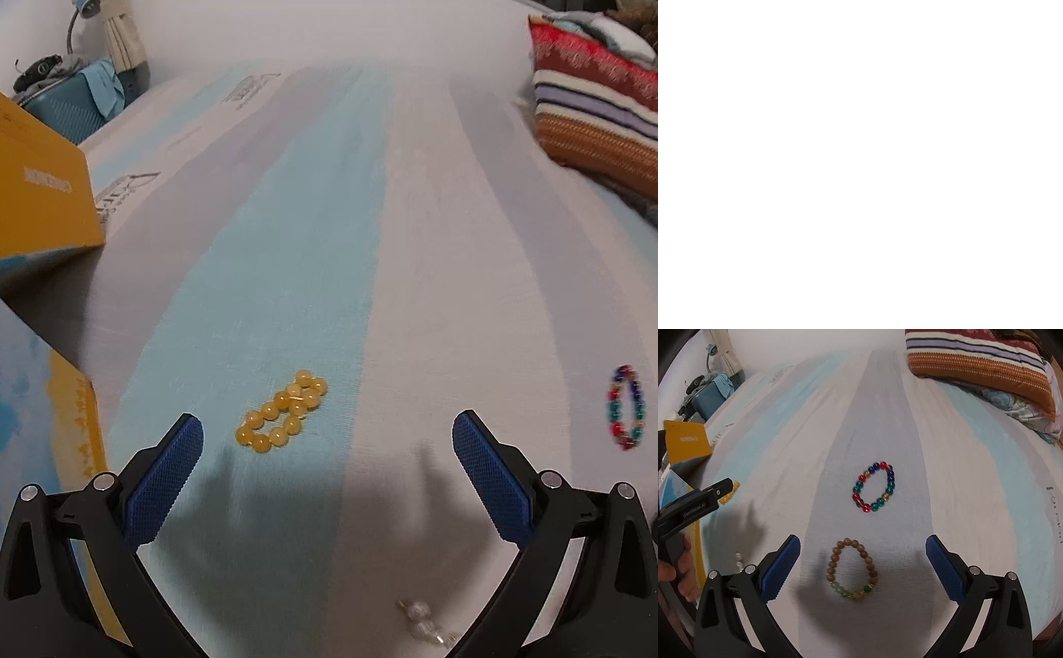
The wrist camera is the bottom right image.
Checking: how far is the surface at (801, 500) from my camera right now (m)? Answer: 0.196 m
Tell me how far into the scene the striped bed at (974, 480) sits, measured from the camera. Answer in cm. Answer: 19.7 cm
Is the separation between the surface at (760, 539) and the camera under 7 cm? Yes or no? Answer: no
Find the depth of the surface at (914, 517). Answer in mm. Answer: 177 mm
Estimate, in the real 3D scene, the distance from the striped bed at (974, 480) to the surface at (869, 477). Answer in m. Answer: 0.163 m
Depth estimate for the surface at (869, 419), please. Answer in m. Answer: 0.292 m
